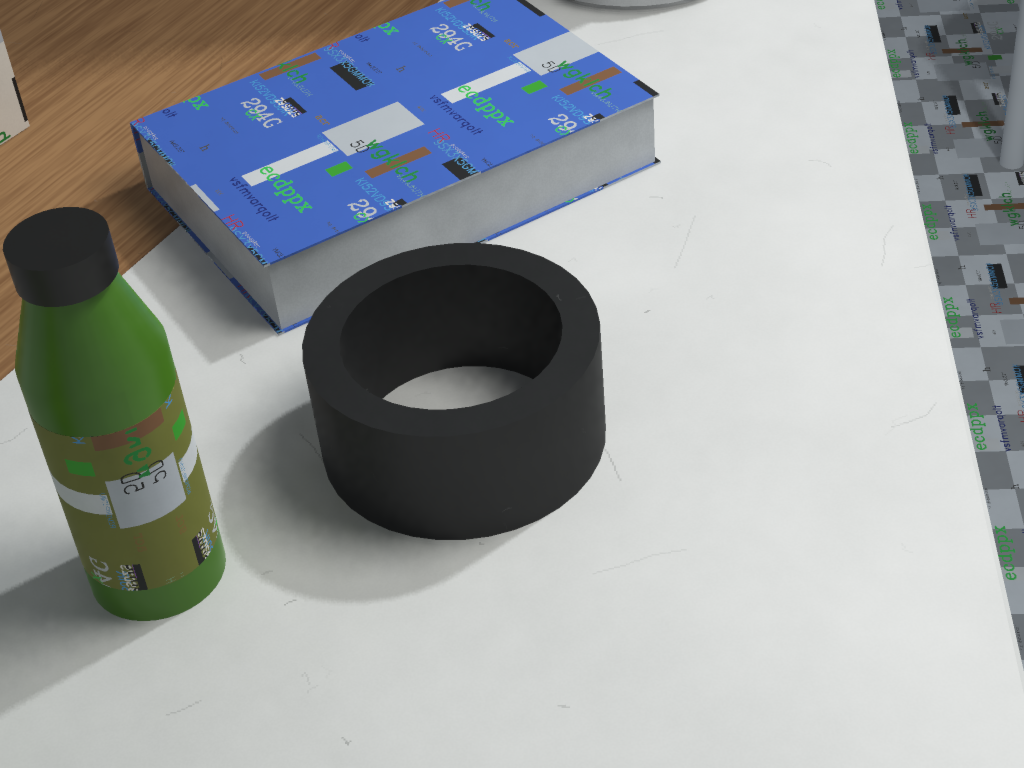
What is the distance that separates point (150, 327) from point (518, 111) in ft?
0.811

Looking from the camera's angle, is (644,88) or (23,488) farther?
(644,88)

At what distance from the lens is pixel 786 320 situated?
2.170ft

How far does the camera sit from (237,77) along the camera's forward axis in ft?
2.696

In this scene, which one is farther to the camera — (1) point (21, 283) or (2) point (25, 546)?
(2) point (25, 546)

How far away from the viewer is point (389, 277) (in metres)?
0.621

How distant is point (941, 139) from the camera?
7.174ft

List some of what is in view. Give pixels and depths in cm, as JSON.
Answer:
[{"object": "bottle", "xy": [111, 420], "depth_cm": 51.5}]

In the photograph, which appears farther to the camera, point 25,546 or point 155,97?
point 155,97

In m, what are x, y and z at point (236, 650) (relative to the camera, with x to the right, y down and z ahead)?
(-0.088, 0.085, 0.561)

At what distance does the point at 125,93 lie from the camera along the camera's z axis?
0.819m

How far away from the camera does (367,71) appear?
751 millimetres

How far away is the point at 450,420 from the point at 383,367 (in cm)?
8.2

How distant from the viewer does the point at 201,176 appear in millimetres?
701

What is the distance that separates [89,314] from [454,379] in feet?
0.593

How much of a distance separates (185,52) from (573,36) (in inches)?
7.92

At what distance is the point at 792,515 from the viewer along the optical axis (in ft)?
1.923

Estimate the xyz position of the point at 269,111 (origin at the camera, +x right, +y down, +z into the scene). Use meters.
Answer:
(-0.101, -0.114, 0.734)
